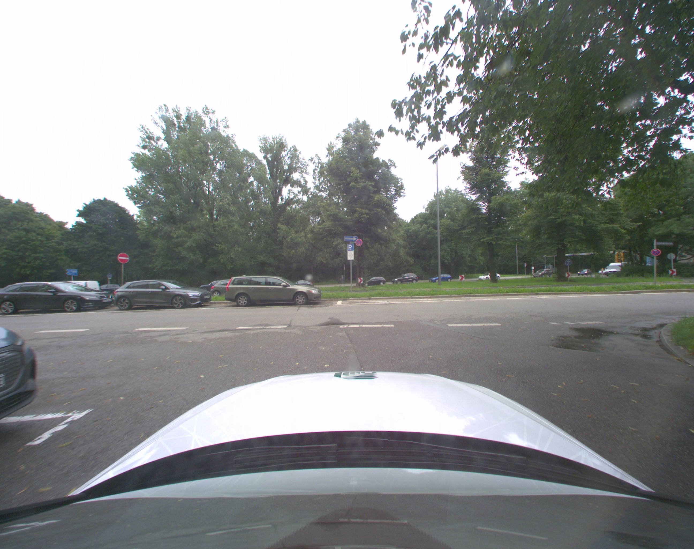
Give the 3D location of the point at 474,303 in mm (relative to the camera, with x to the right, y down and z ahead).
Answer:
(5880, 1453, 12476)

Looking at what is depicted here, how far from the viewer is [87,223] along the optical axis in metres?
39.5

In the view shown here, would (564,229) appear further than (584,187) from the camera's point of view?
Yes

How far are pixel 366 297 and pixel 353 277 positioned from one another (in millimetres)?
38202

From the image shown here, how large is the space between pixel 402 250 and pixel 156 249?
4736cm

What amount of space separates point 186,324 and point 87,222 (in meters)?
47.4

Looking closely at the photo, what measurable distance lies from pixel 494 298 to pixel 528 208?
32.8ft

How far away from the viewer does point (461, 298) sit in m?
14.8

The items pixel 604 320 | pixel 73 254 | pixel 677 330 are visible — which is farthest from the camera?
pixel 73 254

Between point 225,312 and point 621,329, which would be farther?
point 225,312

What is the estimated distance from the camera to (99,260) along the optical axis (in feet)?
130

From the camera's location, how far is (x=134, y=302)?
12.4m

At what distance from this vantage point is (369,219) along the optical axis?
81.1 feet

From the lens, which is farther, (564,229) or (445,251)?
(445,251)

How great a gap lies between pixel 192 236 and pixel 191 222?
2930 millimetres

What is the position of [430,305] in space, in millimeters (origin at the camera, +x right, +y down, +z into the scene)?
(3678, 1496, 12210)

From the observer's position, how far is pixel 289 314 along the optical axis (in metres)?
10.2

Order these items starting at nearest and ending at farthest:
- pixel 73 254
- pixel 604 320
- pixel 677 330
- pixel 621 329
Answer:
pixel 677 330 < pixel 621 329 < pixel 604 320 < pixel 73 254

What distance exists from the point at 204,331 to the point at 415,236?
5210 centimetres

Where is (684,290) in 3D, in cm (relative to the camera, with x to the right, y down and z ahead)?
(1910, 98, 1491)

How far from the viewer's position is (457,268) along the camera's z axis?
59.1m

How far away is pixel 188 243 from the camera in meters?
40.0

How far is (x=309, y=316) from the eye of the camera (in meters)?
9.74
